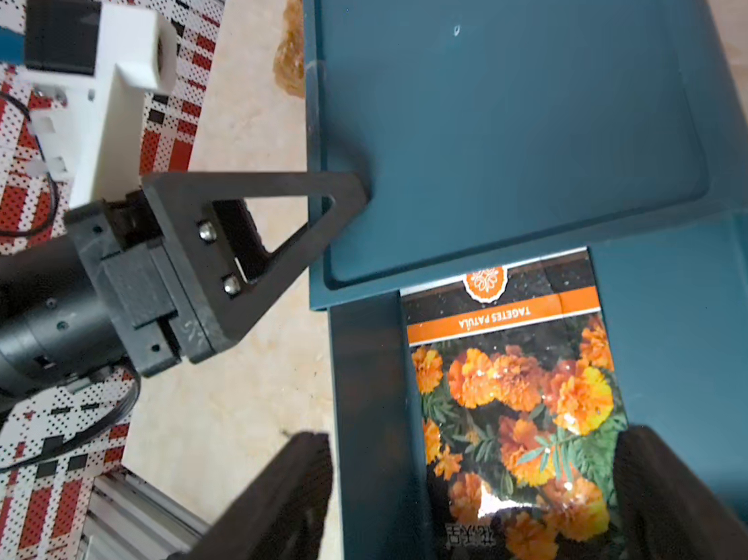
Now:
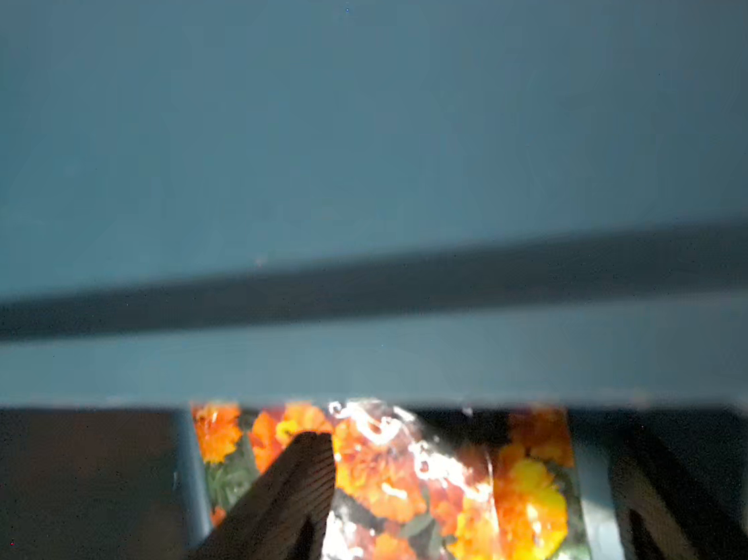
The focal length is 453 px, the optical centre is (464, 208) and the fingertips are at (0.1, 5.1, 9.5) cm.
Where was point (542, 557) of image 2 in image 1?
[601, 420]
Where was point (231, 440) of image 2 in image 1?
[437, 379]
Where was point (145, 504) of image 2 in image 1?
[385, 422]
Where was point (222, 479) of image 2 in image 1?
[431, 401]
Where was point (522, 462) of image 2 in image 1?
[588, 368]
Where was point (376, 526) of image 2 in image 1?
[515, 416]
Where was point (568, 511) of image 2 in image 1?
[613, 395]
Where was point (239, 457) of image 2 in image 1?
[441, 388]
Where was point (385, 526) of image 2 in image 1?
[520, 415]
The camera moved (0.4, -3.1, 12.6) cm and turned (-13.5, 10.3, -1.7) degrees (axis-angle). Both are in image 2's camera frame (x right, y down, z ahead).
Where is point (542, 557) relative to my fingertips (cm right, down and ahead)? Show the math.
Same point in image 1: (601, 420)
Lens distortion: small
Without the rotation = (601, 420) rotated by (13.5, -10.3, 1.7) degrees = (505, 298)
Disparity in y = 298 - 557 = -259 px
Pixels from centre = 298 - 208 = 90 px
Depth = (focal length * move down - pixels from centre * move ahead) / disparity = (453 * (-3.1) - 90 * 12.6) / (-259) = (-1404.3 - 1134) / (-259) = -2538.3 / (-259) = 9.8 cm
Right of the camera ≈ 1.7 cm
Down from the camera ≈ 7.0 cm
From the fingertips = (right, down, depth) - fingertips = (1.7, 7.0, 9.8) - (0.1, 5.1, 9.5) = (1.6, 1.9, 0.3) cm
Between the fingers? no
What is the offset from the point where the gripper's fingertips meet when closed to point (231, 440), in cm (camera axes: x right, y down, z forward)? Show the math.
Same point in image 1: (437, 379)
Lens distortion: small
Without the rotation = (437, 379) rotated by (13.5, -10.3, 1.7) degrees = (354, 266)
Disparity in y = 266 - 440 = -174 px
Pixels from centre = 266 - 208 = 58 px
Depth = (focal length * move down - pixels from centre * move ahead) / disparity = (453 * (-3.1) - 58 * 12.6) / (-174) = (-1404.3 - 730.8) / (-174) = -2135.1 / (-174) = 12.3 cm
Right of the camera ≈ -6.4 cm
Down from the camera ≈ 5.8 cm
From the fingertips = (right, down, depth) - fingertips = (-6.4, 5.8, 12.3) - (0.1, 5.1, 9.5) = (-6.5, 0.7, 2.8) cm
Between the fingers? no
